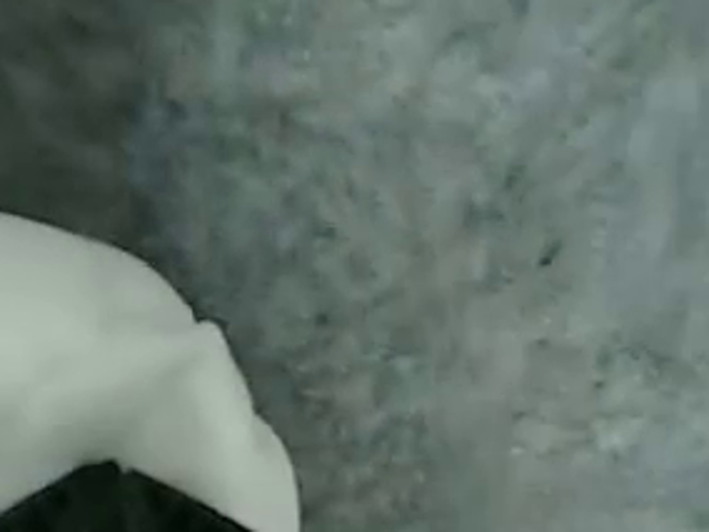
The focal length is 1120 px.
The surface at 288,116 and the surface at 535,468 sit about 61 millimetres from each other.
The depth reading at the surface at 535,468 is 154 millimetres.
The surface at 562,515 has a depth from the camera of 158 millimetres.
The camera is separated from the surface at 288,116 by 125 millimetres.
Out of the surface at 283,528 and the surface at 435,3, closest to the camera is the surface at 435,3.
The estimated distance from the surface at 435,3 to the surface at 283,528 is 69 millimetres.
